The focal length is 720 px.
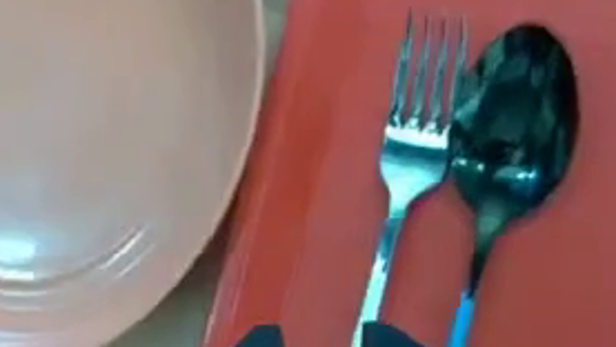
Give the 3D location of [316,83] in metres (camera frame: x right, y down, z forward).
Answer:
(0.003, -0.034, 0.281)

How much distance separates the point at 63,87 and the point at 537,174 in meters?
0.210

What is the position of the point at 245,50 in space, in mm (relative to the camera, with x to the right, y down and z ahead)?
(-23, -44, 265)

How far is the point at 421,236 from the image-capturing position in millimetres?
268

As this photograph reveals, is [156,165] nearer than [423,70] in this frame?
No

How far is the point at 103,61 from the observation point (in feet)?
1.058

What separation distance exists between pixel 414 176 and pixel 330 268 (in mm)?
47

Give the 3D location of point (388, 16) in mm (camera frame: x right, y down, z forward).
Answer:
(30, -60, 286)

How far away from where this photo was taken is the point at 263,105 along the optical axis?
10.74 inches

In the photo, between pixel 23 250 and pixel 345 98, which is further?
pixel 23 250

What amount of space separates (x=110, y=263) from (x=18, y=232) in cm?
5.5

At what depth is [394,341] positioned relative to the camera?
0.098m

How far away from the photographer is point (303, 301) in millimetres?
276

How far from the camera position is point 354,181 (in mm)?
279

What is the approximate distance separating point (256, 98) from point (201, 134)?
0.139ft

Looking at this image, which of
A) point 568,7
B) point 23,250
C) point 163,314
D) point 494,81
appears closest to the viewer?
point 494,81

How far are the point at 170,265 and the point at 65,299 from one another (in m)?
0.068

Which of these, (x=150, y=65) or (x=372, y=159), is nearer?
(x=372, y=159)

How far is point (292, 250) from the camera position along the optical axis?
0.280m

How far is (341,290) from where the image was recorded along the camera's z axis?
0.273m

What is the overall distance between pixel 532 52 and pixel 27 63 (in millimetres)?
226

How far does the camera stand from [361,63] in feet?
0.938

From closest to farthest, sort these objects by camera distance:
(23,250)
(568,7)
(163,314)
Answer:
1. (568,7)
2. (163,314)
3. (23,250)
